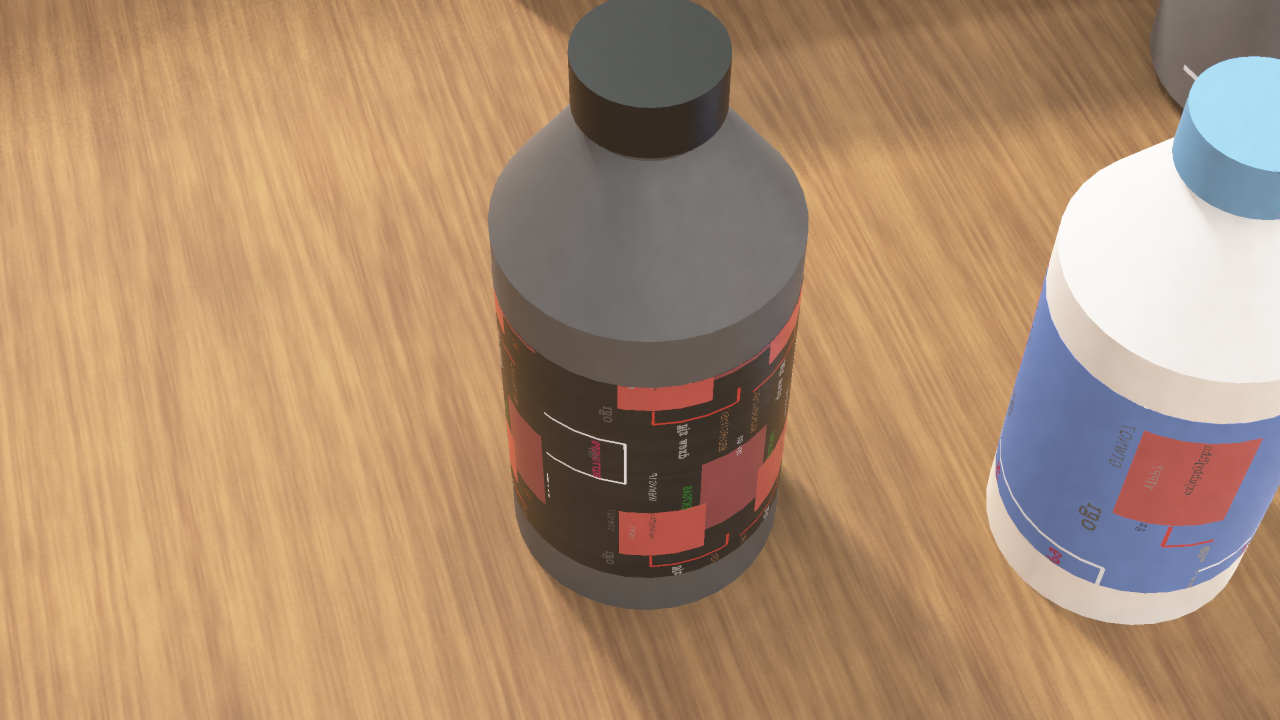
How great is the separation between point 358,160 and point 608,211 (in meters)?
0.194

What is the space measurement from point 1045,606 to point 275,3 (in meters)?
0.295

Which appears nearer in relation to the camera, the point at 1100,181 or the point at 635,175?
the point at 635,175

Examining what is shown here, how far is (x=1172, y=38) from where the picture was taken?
52.0cm

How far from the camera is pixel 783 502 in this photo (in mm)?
451

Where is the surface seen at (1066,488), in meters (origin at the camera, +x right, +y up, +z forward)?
(0.094, -0.028, 0.402)

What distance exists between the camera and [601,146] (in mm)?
337

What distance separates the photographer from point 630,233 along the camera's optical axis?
34.3 cm

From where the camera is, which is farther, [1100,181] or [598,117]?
[1100,181]

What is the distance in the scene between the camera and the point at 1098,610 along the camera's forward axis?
0.429 meters

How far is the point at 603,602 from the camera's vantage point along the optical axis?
17.06 inches

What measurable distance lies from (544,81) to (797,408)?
0.137 metres

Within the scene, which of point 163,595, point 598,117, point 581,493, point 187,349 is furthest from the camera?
point 187,349

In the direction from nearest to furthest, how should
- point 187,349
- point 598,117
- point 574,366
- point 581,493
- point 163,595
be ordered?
point 598,117 → point 574,366 → point 581,493 → point 163,595 → point 187,349

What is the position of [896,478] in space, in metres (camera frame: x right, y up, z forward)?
(0.064, -0.029, 0.456)

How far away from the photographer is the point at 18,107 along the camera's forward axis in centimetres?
53.2

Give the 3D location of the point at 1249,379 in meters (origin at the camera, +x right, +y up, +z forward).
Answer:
(0.118, -0.004, 0.354)

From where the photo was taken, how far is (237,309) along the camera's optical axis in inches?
19.19

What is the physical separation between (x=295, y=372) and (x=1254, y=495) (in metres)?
0.237

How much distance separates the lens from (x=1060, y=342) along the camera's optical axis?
37.9 cm

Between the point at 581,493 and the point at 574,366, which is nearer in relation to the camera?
the point at 574,366

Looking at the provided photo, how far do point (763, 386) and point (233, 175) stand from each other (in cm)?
20.4

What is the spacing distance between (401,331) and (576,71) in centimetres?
16.8
